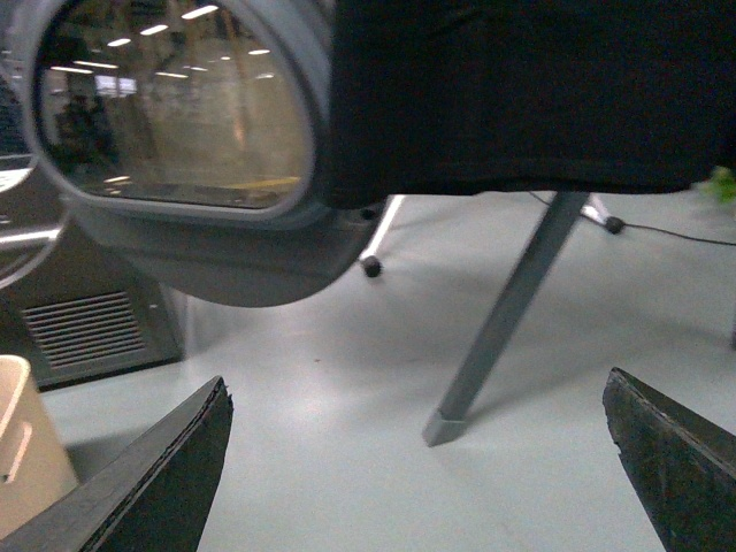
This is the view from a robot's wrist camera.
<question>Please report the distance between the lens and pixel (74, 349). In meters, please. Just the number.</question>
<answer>0.826</answer>
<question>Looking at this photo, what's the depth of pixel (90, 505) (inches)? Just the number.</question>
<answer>2.5</answer>
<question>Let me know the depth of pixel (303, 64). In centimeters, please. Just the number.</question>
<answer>35.5</answer>
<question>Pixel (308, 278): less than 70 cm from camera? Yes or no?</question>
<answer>yes</answer>
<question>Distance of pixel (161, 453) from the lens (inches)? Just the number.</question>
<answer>2.9</answer>
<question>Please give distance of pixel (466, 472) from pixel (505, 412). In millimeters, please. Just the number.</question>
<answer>138</answer>
